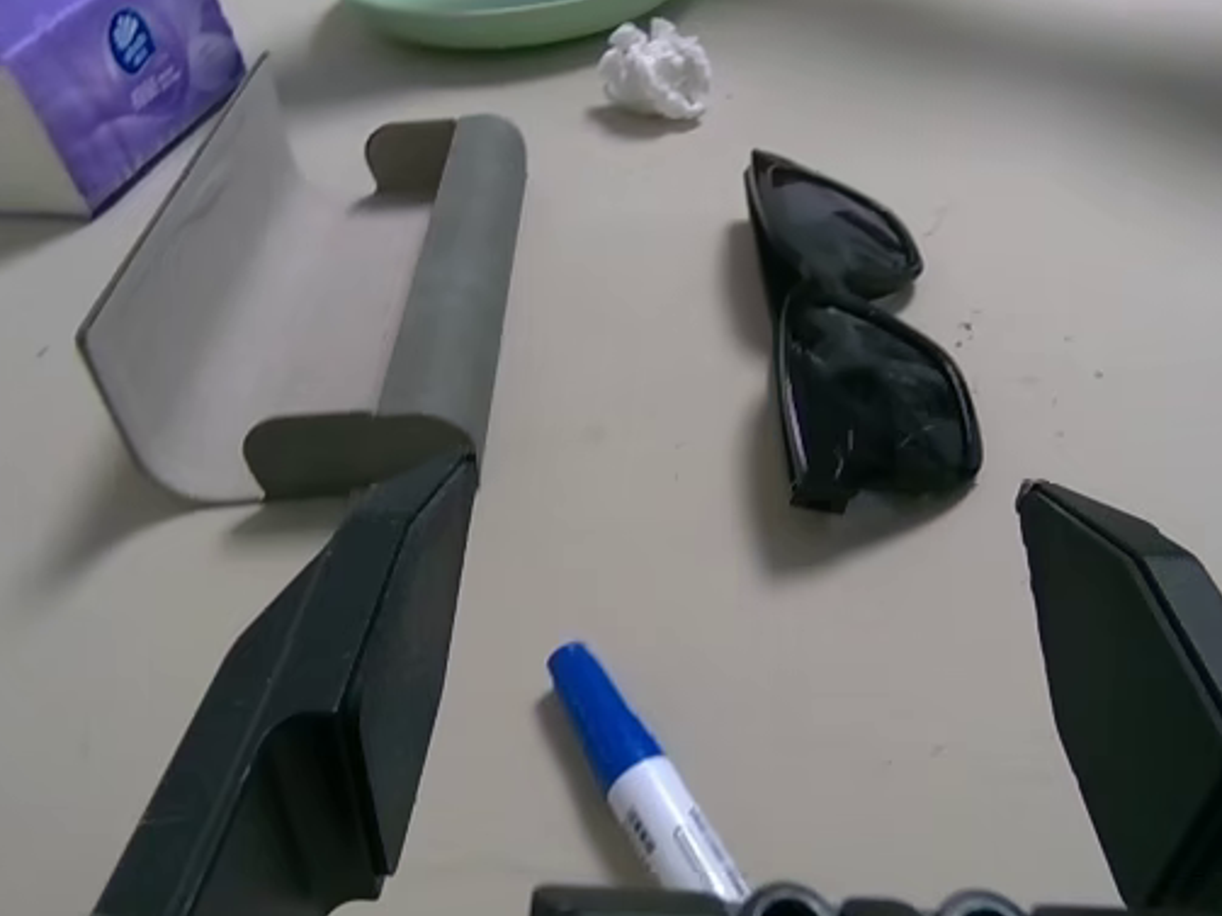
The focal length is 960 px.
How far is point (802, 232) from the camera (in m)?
0.29
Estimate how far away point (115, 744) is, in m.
0.21
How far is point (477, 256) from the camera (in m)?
0.28
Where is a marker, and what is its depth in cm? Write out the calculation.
Position in the image: (652, 803)
Edge pixels: (608, 802), (669, 763)
Apparent size = sqrt((669 - 608)^2 + (802 - 763)^2) = 72 px
True size: about 1.4 cm
Distance from the camera = focal length * true size / apparent size = 960 * 1.4 / 72 = 18.7 cm
